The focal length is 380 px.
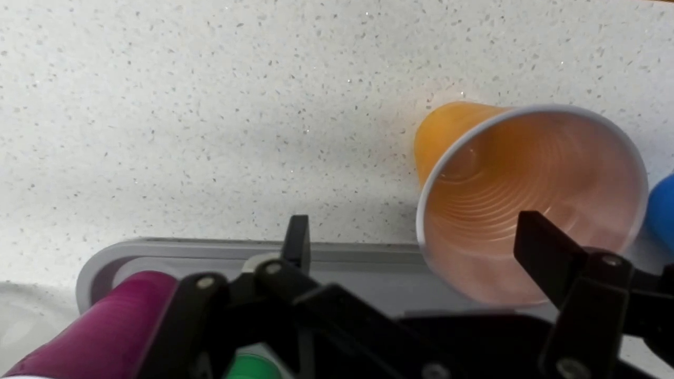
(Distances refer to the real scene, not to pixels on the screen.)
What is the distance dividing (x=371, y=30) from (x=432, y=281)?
0.195 metres

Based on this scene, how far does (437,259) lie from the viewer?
0.567 ft

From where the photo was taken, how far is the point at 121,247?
0.284 meters

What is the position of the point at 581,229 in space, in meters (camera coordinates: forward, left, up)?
(0.184, -0.115, -0.021)

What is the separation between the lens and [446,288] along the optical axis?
31.0 cm

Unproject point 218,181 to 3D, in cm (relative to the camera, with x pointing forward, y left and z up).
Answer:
(28.2, 9.0, 0.3)

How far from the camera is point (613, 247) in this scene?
0.166 metres

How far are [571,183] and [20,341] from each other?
364 mm

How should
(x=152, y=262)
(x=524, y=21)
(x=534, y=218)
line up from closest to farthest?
(x=534, y=218)
(x=524, y=21)
(x=152, y=262)

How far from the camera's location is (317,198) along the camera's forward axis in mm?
286

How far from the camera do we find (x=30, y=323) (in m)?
0.291

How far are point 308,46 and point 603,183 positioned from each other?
0.181m

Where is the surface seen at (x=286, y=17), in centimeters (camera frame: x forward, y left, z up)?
(24.1, 3.4, 10.5)

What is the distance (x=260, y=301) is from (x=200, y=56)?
0.197 m

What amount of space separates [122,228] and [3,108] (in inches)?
4.39

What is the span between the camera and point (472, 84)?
255 millimetres

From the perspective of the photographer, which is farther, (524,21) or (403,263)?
(403,263)

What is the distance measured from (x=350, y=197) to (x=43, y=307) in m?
0.277

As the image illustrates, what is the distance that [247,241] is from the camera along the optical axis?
0.976ft

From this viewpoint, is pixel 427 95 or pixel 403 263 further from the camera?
pixel 403 263

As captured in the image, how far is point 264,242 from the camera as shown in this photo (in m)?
0.296

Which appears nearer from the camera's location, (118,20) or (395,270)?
(118,20)

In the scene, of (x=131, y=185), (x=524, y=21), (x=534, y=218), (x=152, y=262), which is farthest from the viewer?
(x=152, y=262)
